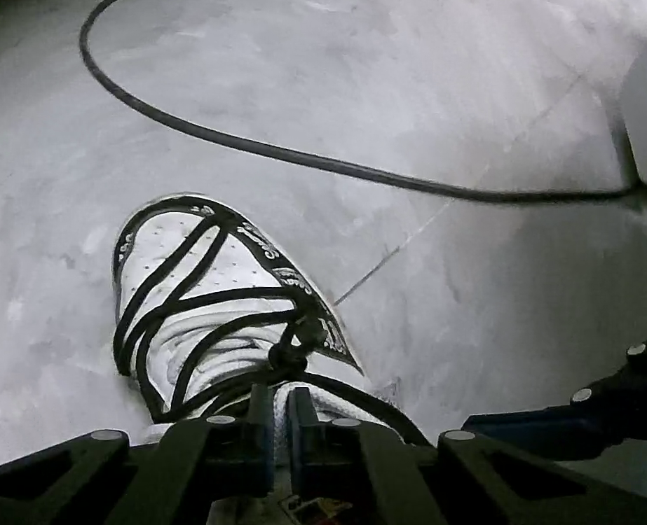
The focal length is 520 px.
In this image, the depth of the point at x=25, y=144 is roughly 33.9 cm.
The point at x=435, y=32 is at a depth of 46.2 cm.
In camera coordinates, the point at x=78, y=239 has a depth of 30.8 cm.
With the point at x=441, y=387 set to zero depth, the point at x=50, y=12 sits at 13.0 cm.
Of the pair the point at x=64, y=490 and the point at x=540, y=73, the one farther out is the point at x=540, y=73.
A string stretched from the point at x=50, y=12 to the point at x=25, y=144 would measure 18.5 cm.
